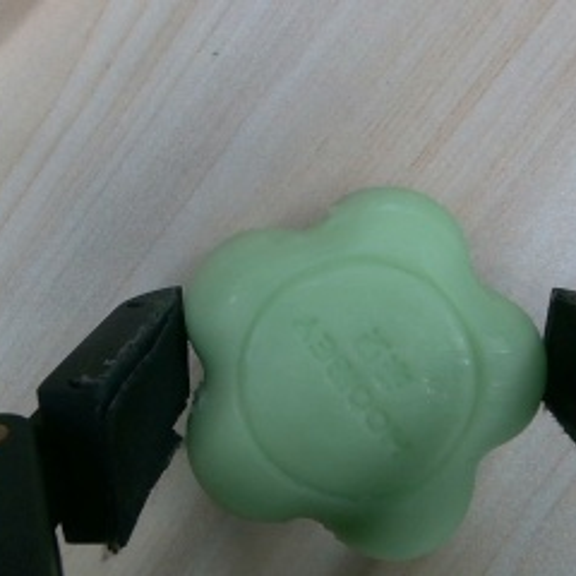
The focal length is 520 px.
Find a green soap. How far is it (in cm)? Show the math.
Pixel: (373, 358)
Endpoints: (205, 374), (543, 374)
Apparent size = 543 - 205 = 338 px
Real size: about 5.2 cm
Distance = focal length * real size / apparent size = 520 * 5.2 / 338 = 8.0 cm
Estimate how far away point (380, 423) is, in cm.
7.3
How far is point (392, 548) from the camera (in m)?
0.075
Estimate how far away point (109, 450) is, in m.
0.066
